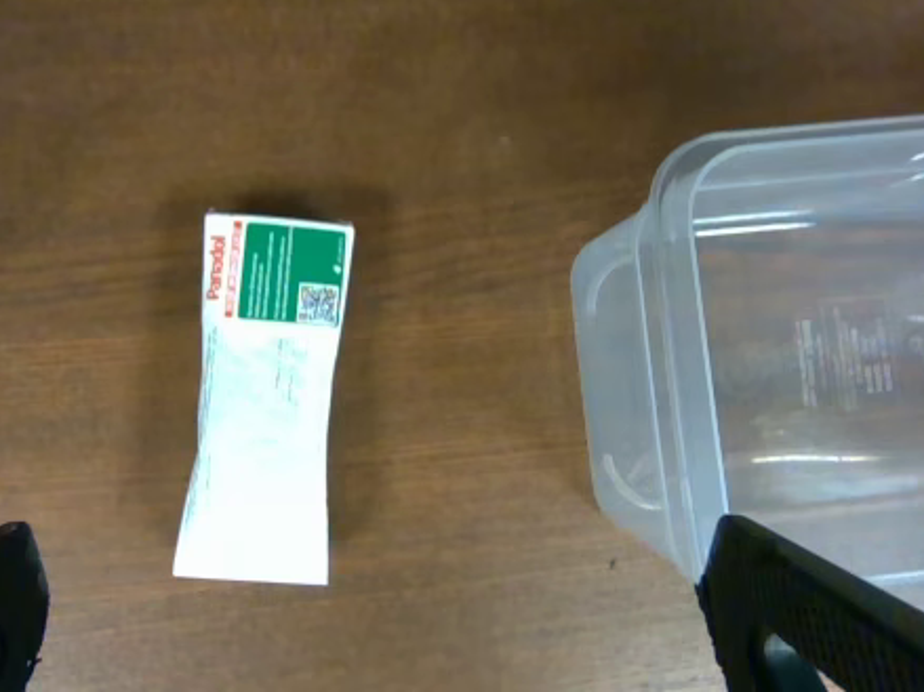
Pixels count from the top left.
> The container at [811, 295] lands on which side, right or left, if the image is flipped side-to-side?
Left.
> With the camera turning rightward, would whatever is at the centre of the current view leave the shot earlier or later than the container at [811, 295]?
Earlier.
